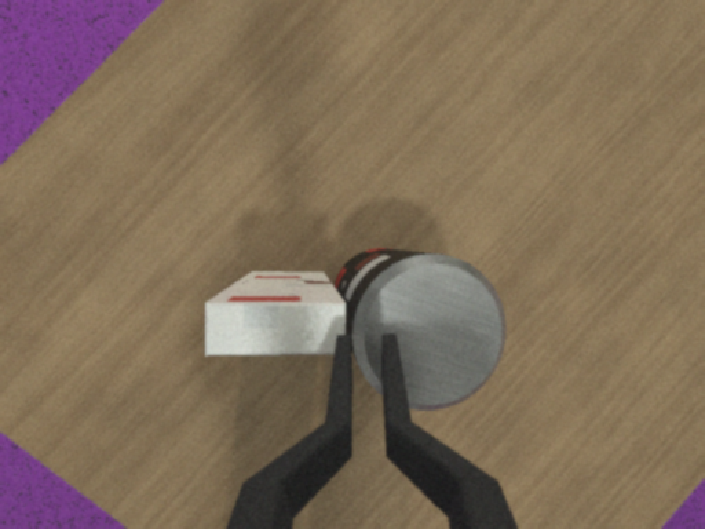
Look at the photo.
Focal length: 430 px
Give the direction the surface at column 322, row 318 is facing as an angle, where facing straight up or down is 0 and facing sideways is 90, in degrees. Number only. 0
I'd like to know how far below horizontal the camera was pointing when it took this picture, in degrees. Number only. 82
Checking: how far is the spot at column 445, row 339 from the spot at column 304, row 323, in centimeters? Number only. 6.2
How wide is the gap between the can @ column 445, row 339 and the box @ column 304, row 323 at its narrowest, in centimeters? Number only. 0.6
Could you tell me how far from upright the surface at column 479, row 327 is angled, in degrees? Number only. 90
